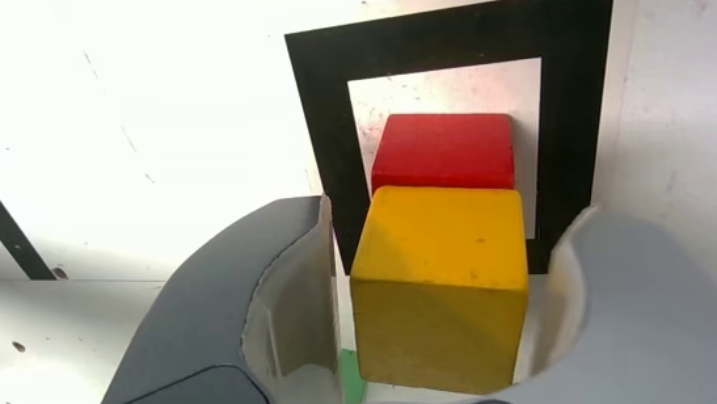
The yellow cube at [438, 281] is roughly 0.039 metres across.
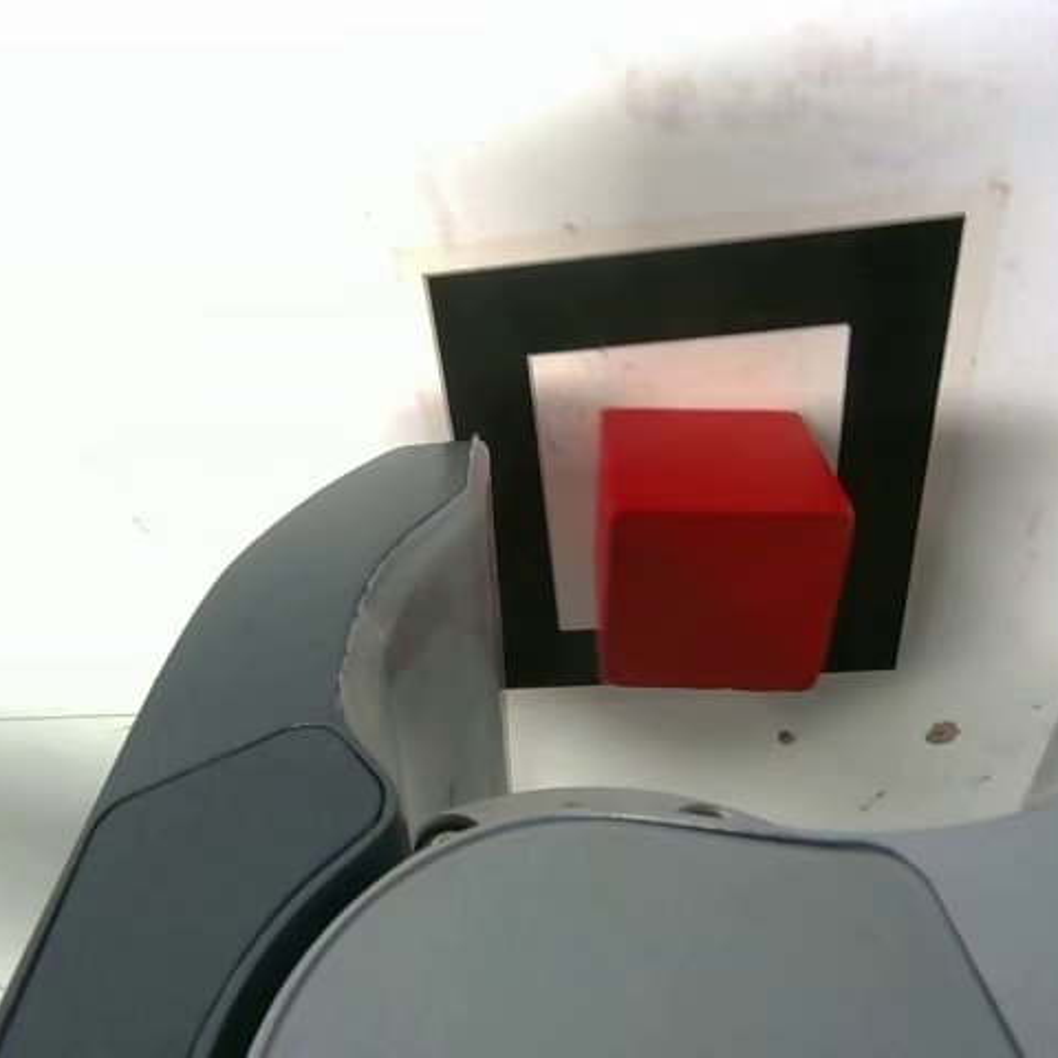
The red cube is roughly 0.041 metres across.
